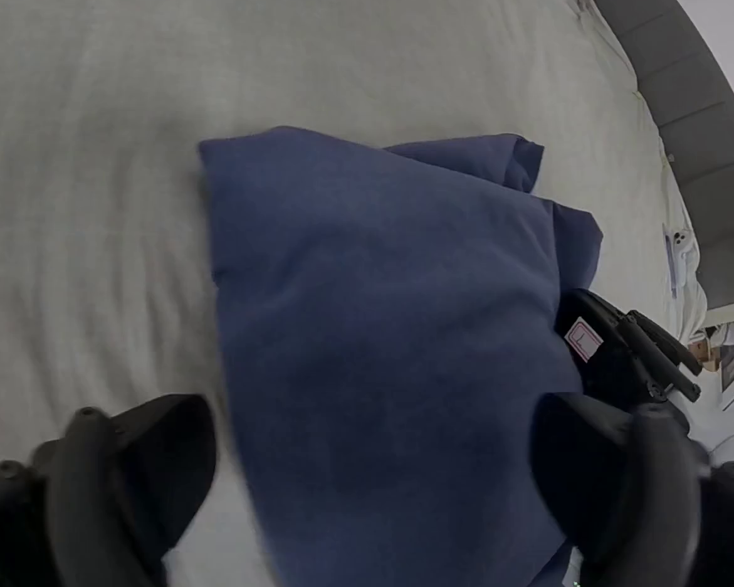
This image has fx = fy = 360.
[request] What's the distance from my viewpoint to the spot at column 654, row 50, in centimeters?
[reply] About 59.0 cm
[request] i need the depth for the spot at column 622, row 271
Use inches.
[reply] About 13.9 in
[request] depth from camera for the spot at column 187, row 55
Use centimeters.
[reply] About 10.3 cm
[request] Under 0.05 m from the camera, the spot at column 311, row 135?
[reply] Nope
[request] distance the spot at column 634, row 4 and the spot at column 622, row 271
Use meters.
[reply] About 0.954 m
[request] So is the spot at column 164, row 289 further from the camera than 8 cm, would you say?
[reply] Yep
